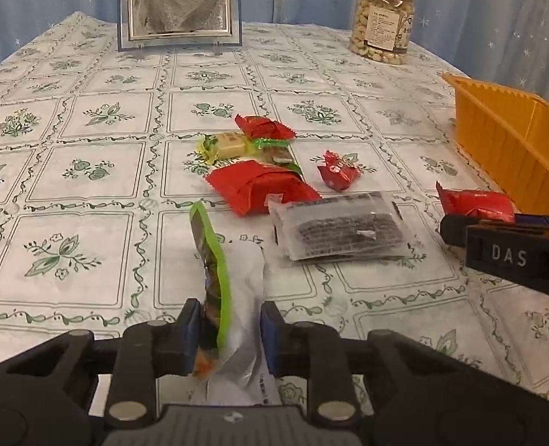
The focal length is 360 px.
distance to pixel (x=86, y=162) minus distance to pixel (x=262, y=376): 11.5cm.
distance from camera to pixel (x=207, y=206): 22.8cm.
pixel (x=516, y=254) depth estimate: 12.9cm.
camera range gap pixel (x=229, y=177) over pixel (x=479, y=256): 7.4cm.
depth reading for pixel (x=130, y=376): 6.8cm.
pixel (x=229, y=177) to pixel (x=207, y=206) dist: 2.4cm.
